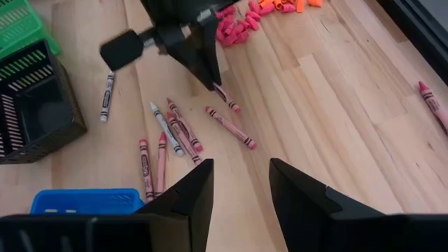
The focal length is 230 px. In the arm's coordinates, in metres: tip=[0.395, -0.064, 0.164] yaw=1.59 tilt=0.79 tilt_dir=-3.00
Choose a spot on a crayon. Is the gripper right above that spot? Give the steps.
Crayon: at (228, 99)
Spot straight below the gripper: (249, 203)
Offset right in the image ≈ -0.022 m
Offset up in the image ≈ 0.136 m
Image right, in the arm's axes = (cos(yaw), sin(yaw)) = (cos(1.59), sin(1.59)) = (-0.019, 1.000)
Image up, in the arm's axes = (-sin(yaw), cos(yaw)) = (-1.000, -0.019)
Move = offset right · image right + offset up · image up = -0.022 · (-0.019, 1.000) + 0.136 · (-1.000, -0.019) = (-0.136, -0.025) m
New position = tip + move = (0.395, -0.064) + (-0.136, -0.025) = (0.259, -0.089) m
Distance to move = √((-0.136)² + (-0.025)²) = 0.138 m
Lined up (within 0.02 m)? 0.138 ≥ 0.02, so no
